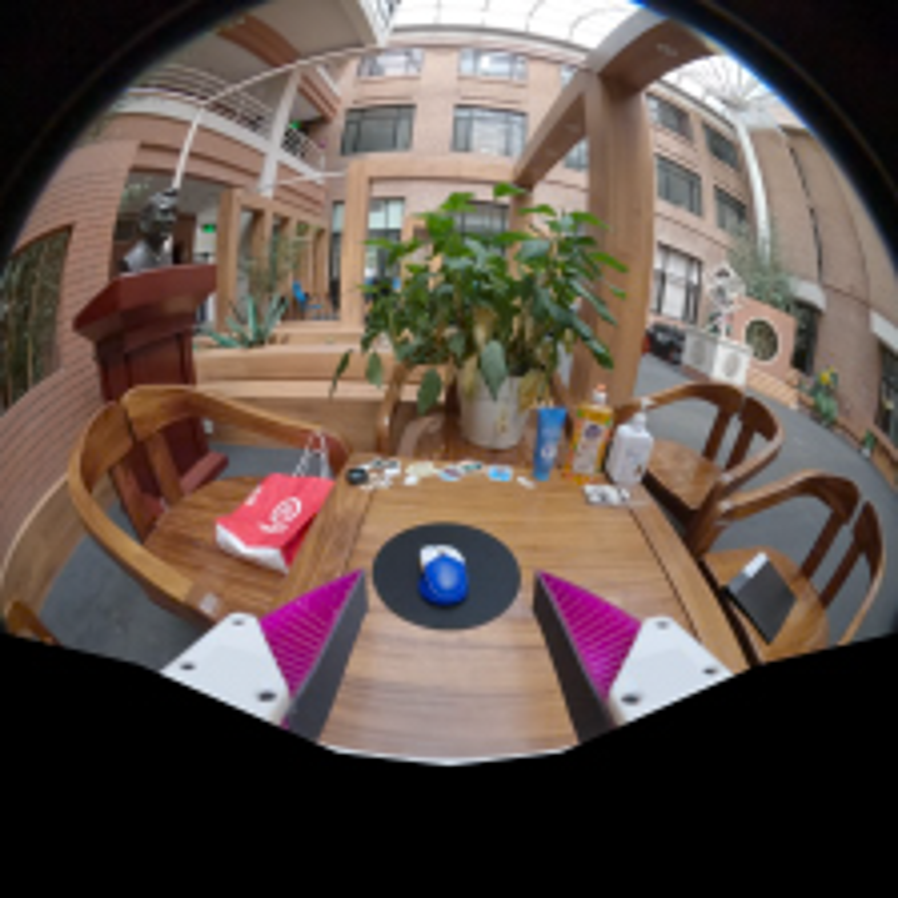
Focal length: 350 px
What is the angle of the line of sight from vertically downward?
62°

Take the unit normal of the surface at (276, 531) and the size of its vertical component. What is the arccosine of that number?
14°

